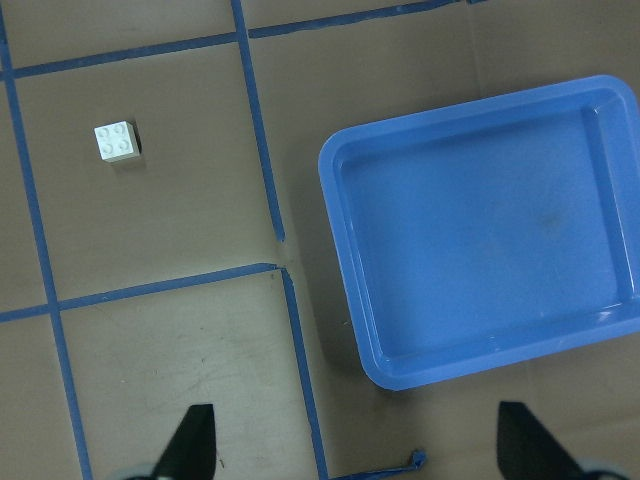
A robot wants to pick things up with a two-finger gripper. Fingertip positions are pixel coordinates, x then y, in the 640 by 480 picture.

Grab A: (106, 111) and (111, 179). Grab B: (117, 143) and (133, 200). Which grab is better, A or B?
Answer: A

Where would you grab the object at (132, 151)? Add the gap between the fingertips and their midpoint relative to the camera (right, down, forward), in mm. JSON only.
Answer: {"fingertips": [[94, 149], [146, 137]], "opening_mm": 54, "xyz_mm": [-206, -100, 471]}

